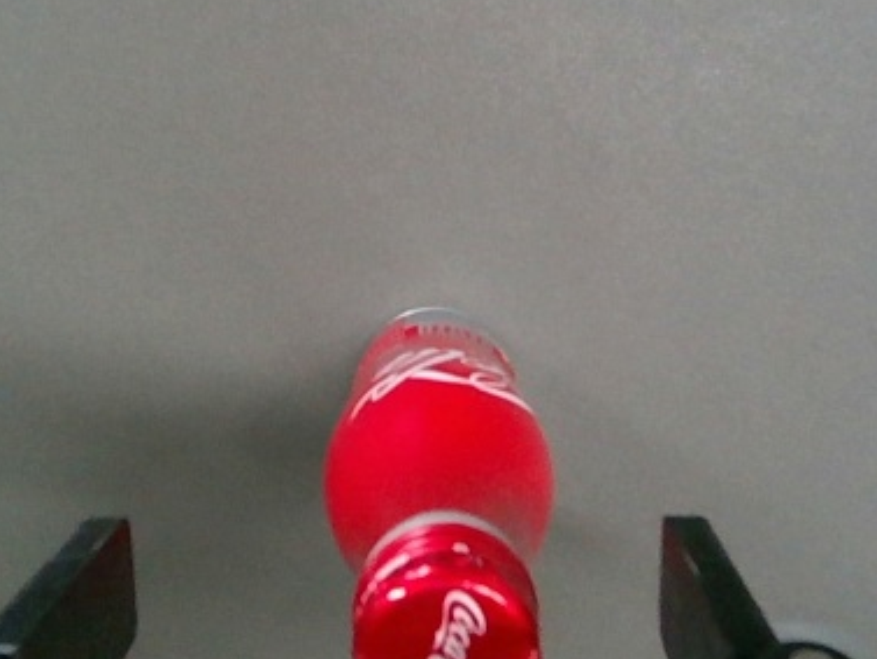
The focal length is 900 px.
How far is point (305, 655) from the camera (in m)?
0.301
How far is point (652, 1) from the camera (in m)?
0.300
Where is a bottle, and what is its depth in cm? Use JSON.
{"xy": [440, 462], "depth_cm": 14.8}
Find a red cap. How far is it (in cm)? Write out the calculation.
Location: (445, 594)
Endpoints: (354, 635), (538, 635)
Size in the image = 538 - 354 = 184 px
Real size ≈ 2.3 cm
Distance from the camera = focal length × real size / size in the image = 900 × 2.3 / 184 = 11.2 cm
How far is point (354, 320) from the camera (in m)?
0.299
